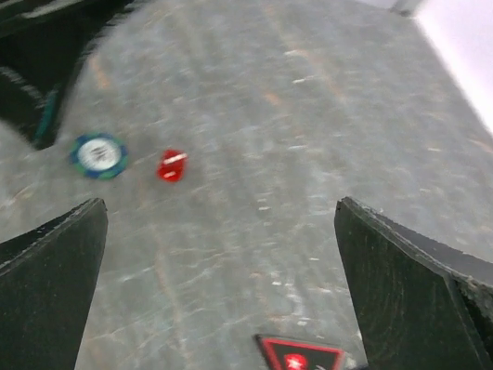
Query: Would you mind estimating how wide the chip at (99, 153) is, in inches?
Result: It's about 1.5 inches across.
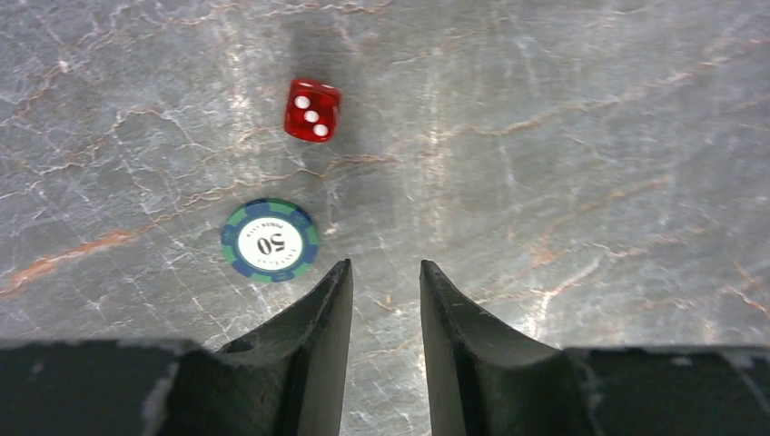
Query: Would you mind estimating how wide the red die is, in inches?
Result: It's about 0.7 inches across.
